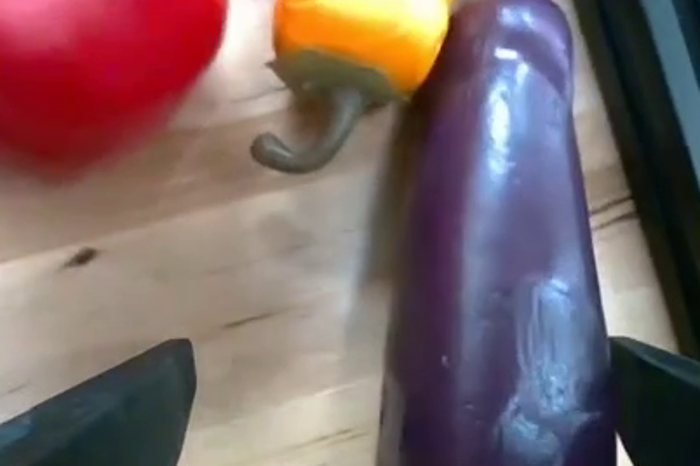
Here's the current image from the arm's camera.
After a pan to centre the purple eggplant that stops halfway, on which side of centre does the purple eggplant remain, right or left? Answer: right
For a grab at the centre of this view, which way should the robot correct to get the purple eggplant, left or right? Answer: right
